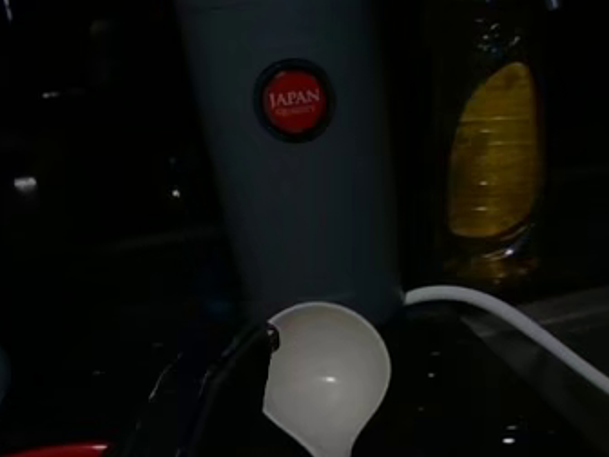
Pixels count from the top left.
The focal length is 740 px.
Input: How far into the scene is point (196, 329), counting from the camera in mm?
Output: roughly 535 mm
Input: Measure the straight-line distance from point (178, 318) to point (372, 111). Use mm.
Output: roughly 216 mm
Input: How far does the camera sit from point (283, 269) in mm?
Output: roughly 467 mm
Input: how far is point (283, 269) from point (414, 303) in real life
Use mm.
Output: roughly 112 mm
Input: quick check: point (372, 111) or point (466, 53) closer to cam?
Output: point (372, 111)
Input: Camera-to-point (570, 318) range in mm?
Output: roughly 535 mm
